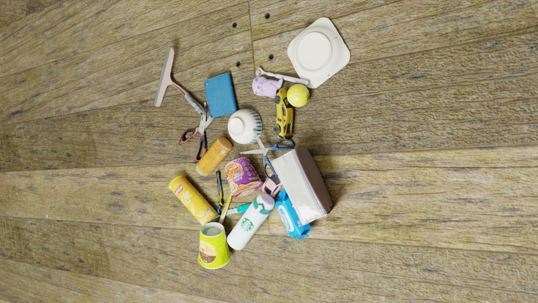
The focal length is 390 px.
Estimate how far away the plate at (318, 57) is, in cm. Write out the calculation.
Opposite edges: (295, 69), (340, 35)
Real span across the line of sight ≈ 16.2 cm
Apparent span = √((340 − 295)² + (69 − 35)²) = 56 px
Distance from the camera = focal length × real span ÷ apparent span = 390 × 16.2 ÷ 56 = 112.8 cm
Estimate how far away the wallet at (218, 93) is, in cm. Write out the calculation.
Opposite edges: (216, 76), (224, 115)
Real span across the line of sight ≈ 13.4 cm
Apparent span = √((224 − 216)² + (115 − 76)²) = 40 px
Distance from the camera = focal length × real span ÷ apparent span = 390 × 13.4 ÷ 40 = 130.7 cm
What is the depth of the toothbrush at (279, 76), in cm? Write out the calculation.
Opposite edges: (255, 71), (308, 81)
Real span across the line of sight ≈ 16.2 cm
Apparent span = √((308 − 255)² + (81 − 71)²) = 54 px
Distance from the camera = focal length × real span ÷ apparent span = 390 × 16.2 ÷ 54 = 117.0 cm
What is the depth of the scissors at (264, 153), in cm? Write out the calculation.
Opposite edges: (239, 153), (276, 173)
Real span across the line of sight ≈ 12.8 cm
Apparent span = √((276 − 239)² + (173 − 153)²) = 42 px
Distance from the camera = focal length × real span ÷ apparent span = 390 × 12.8 ÷ 42 = 118.9 cm
